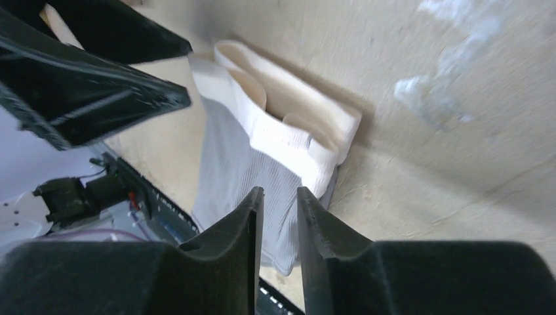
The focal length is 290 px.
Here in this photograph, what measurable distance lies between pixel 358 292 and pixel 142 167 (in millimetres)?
516

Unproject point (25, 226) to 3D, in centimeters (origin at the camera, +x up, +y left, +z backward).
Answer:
(-9.7, 38.8, -42.4)

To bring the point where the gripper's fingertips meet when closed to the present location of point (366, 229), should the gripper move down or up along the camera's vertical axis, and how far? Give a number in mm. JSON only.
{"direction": "down", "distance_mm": 31}

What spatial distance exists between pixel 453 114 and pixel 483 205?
47mm

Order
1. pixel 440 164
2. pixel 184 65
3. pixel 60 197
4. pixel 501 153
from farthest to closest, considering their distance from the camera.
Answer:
pixel 60 197 > pixel 184 65 > pixel 440 164 > pixel 501 153

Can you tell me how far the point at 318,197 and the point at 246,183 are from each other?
0.089m

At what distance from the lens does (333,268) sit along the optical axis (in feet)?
0.152

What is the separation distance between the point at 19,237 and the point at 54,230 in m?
0.044

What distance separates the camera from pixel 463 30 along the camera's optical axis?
0.116m

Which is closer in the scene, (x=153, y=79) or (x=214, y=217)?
(x=153, y=79)

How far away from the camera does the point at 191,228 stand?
43.2 centimetres

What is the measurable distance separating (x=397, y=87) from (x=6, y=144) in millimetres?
847

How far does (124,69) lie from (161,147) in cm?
24.9

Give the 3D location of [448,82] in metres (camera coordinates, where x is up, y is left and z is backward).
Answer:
(0.036, -0.074, -0.128)

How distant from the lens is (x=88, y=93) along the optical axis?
0.535 feet

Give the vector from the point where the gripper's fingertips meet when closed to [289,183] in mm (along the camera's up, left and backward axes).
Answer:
(-1, -6, -69)

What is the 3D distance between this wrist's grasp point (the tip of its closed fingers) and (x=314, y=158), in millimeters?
34

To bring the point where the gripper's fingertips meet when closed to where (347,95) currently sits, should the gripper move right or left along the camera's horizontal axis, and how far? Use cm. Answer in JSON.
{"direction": "right", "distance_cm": 3.9}

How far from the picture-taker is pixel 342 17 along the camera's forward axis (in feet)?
0.490

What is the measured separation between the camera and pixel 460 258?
0.033 meters

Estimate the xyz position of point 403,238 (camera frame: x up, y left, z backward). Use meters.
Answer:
(-0.047, -0.075, -0.176)

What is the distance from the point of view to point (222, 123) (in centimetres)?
25.1

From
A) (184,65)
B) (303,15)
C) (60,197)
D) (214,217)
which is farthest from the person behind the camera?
(60,197)

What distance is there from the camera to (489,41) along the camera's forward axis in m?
0.112

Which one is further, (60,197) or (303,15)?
(60,197)

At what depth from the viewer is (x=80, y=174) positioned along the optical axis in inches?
30.52

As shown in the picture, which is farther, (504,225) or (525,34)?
(504,225)
